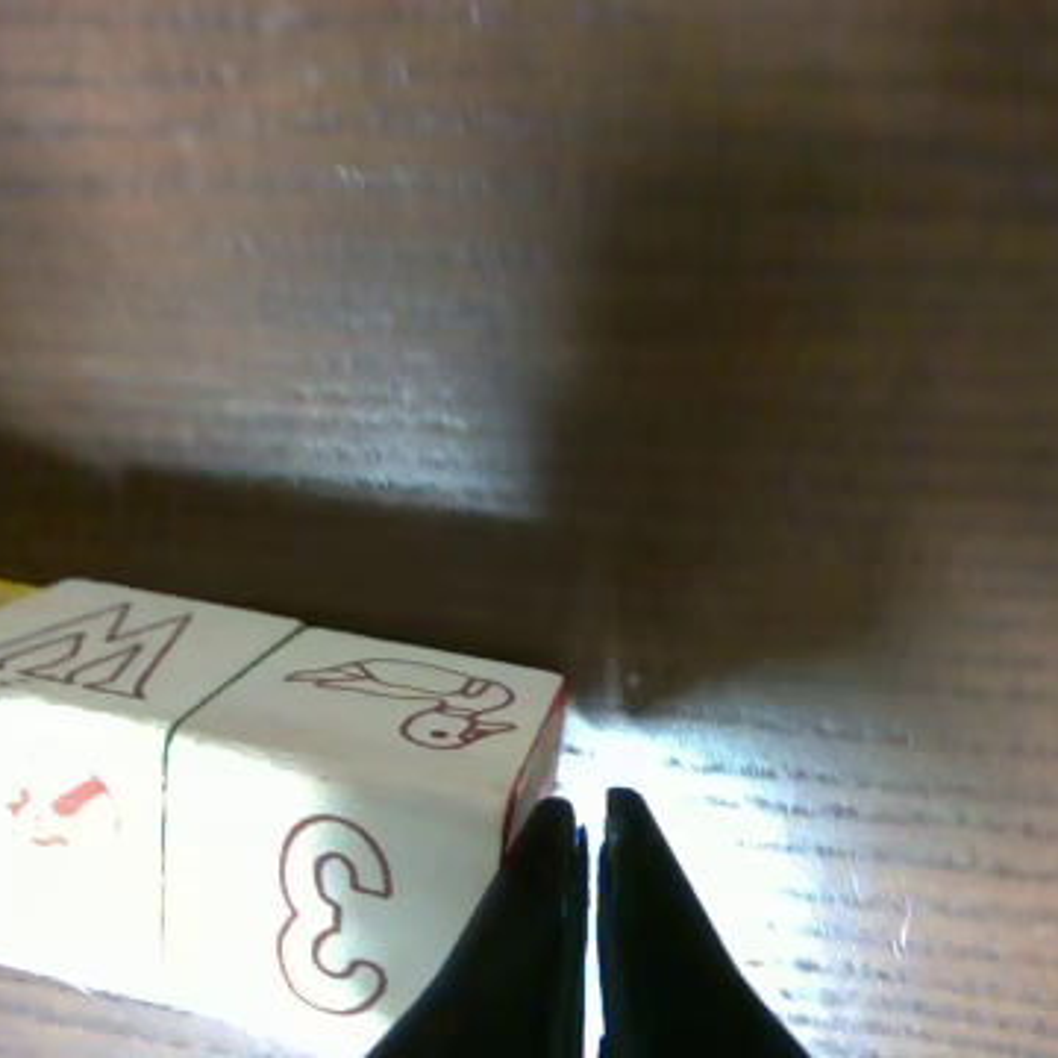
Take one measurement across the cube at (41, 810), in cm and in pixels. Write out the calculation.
Real span ~ 4.0 cm
Endpoints: (2, 961), (101, 583)
Apparent span = sqrt((101 - 2)**2 + (961 - 583)**2) = 391 px
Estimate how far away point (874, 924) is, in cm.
11.2
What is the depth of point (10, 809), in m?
0.086
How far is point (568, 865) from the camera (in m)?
0.079
